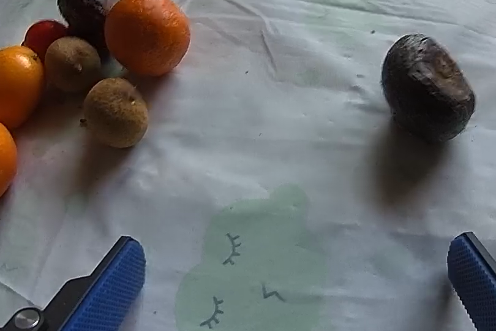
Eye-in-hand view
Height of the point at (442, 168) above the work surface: 0.0 inches
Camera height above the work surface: 4.6 inches
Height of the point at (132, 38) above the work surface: 1.0 inches
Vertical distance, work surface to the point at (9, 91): 0.9 inches
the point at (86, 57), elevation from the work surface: 0.6 inches
